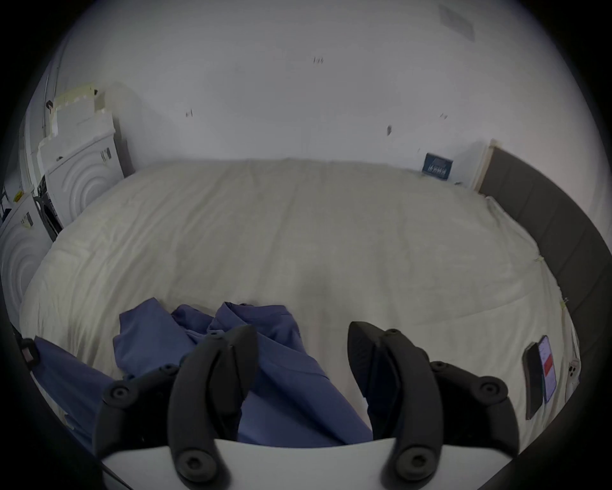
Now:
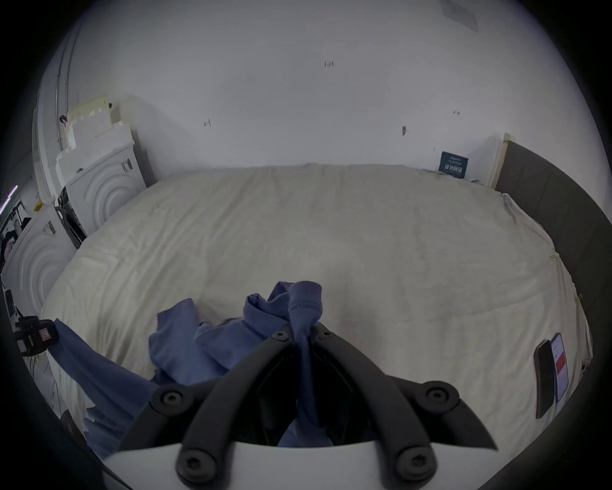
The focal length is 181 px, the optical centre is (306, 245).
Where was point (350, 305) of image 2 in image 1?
[331, 306]
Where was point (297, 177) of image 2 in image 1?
[277, 172]
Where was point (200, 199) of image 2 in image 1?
[176, 191]
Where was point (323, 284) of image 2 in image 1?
[300, 283]
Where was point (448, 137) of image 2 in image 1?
[433, 140]
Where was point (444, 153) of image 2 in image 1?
[428, 155]
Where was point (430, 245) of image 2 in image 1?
[414, 244]
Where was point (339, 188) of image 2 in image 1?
[320, 184]
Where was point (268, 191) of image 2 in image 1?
[246, 184]
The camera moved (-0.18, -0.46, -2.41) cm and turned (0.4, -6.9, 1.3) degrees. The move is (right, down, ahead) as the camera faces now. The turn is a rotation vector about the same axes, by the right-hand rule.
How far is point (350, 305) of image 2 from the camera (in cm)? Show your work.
Same point in image 1: (331, 306)
Lens distortion: small
Corrected for the turn = (331, 306) rotated by (-0.4, 6.9, -1.3) degrees = (355, 308)
Disparity in x = 355 - 350 = 5 px, too small to triangulate
Depth by eye ~ 24.1 cm
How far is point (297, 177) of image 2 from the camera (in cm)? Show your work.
Same point in image 1: (277, 172)
Lens distortion: small
Corrected for the turn = (277, 172) rotated by (-0.4, 6.9, -1.3) degrees = (297, 175)
Disparity in y = 175 - 177 = -2 px, too small to triangulate
Depth by eye ~ 61.3 cm
